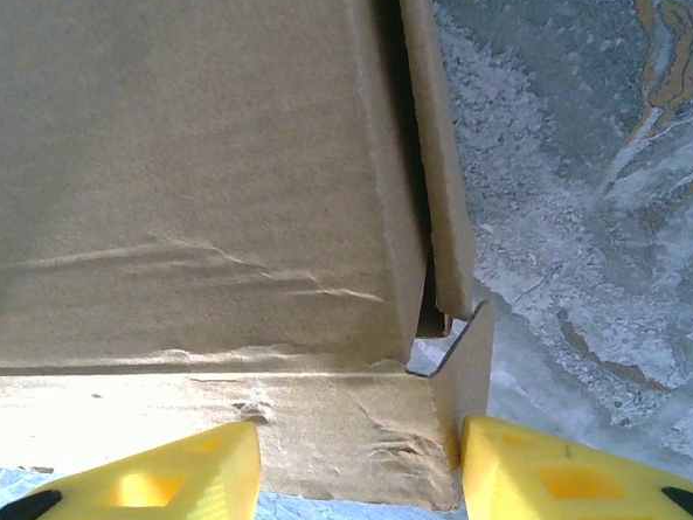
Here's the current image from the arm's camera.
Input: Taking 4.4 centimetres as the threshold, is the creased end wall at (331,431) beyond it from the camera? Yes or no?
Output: yes
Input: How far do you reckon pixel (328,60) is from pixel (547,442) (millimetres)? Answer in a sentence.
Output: The 3D distance between pixel (328,60) and pixel (547,442) comes to 73 millimetres.
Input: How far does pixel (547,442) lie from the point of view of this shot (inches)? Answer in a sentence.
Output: The camera is separated from pixel (547,442) by 3.0 inches.
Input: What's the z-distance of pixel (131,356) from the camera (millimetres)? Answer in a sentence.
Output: Pixel (131,356) sits 108 millimetres from the camera.
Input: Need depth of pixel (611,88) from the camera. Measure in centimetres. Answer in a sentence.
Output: From the lens, pixel (611,88) is about 10.8 centimetres away.
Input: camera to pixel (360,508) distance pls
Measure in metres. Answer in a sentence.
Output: Pixel (360,508) appears at a camera distance of 0.185 metres.
